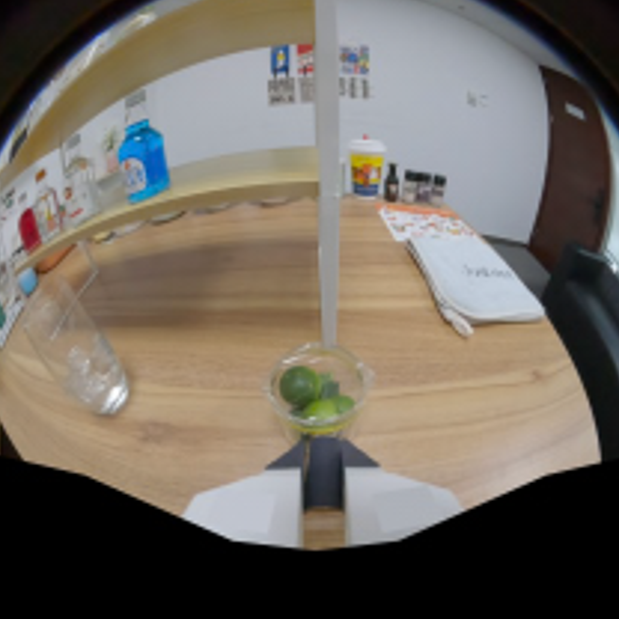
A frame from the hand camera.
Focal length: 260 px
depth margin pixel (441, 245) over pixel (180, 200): 21.8 centimetres
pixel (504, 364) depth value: 21.7 centimetres
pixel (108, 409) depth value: 17.7 centimetres
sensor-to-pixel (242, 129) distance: 150.3 centimetres
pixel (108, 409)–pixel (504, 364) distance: 40.7 centimetres
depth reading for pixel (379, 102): 134.6 centimetres
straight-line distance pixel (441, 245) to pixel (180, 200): 36.6 centimetres
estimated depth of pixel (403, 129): 147.7 centimetres
